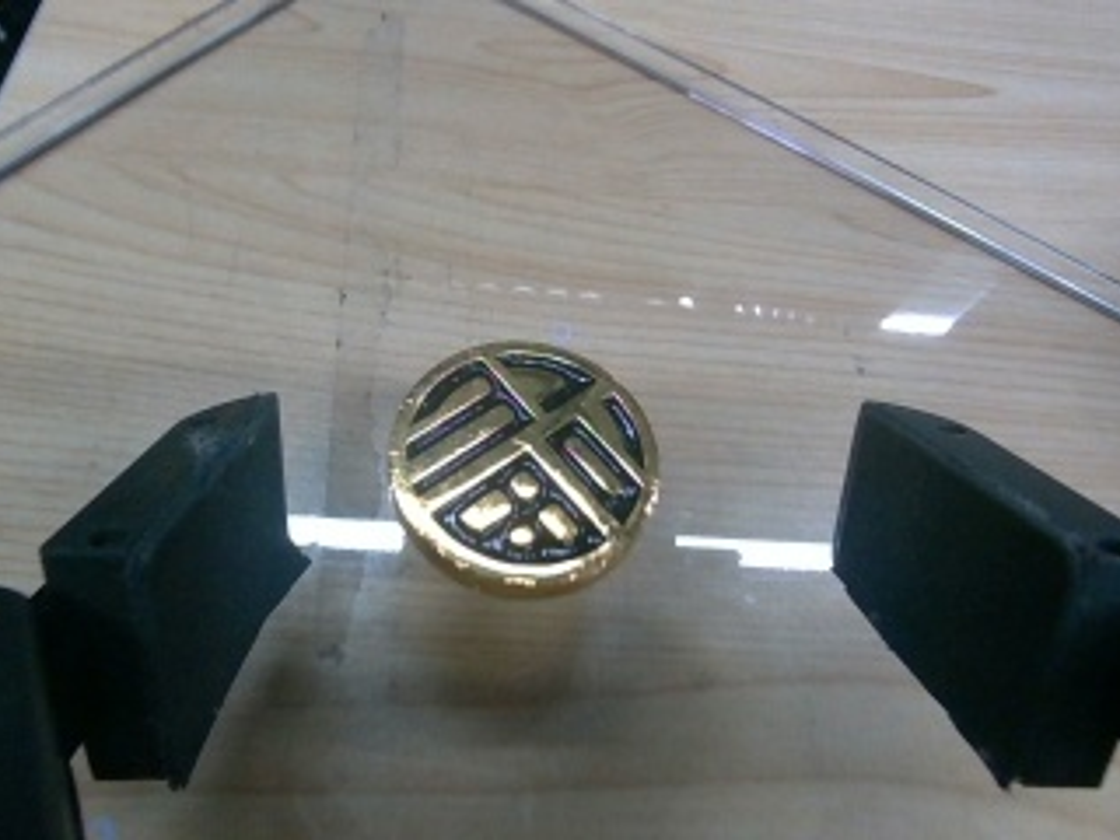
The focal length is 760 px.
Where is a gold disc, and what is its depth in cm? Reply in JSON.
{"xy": [523, 435], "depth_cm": 9.3}
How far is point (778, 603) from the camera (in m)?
0.121
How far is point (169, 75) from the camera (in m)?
0.168
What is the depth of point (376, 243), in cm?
15.0
